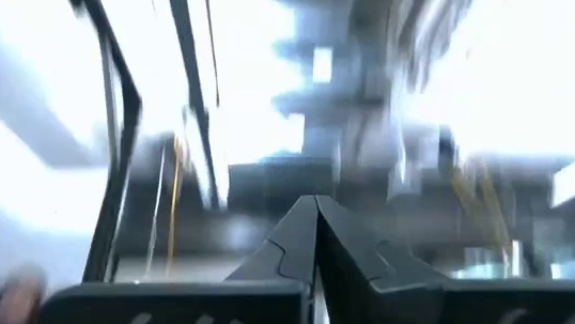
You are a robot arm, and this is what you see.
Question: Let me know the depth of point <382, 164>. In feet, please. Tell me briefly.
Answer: Somewhere near 6.9 feet.

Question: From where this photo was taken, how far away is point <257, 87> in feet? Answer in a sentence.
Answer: I'd say 6.2 feet.

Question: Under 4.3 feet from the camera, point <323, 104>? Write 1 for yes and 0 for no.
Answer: 0

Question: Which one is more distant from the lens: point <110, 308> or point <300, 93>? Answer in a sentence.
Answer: I think point <300, 93>.

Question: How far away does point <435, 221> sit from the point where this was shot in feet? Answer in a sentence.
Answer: It's 6.8 feet away.

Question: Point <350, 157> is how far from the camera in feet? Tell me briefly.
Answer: About 7.0 feet from the camera.

